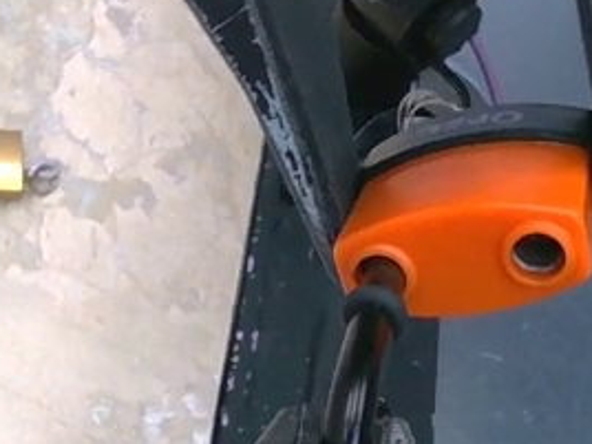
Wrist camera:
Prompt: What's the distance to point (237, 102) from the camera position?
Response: 57.4 centimeters

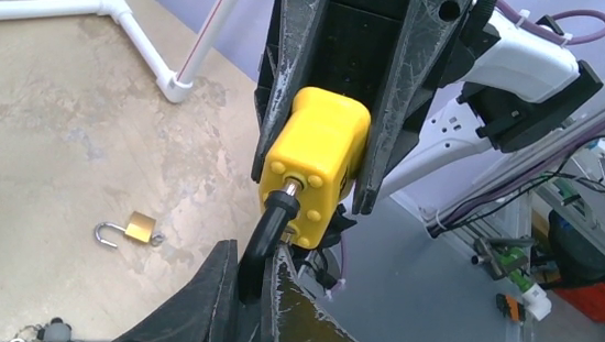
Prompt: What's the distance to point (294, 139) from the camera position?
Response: 14.9 centimeters

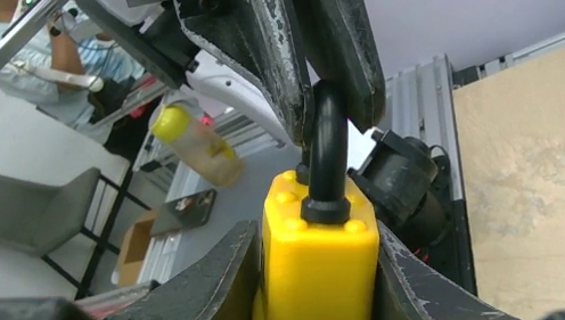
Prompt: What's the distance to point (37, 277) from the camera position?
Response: 244.9 centimeters

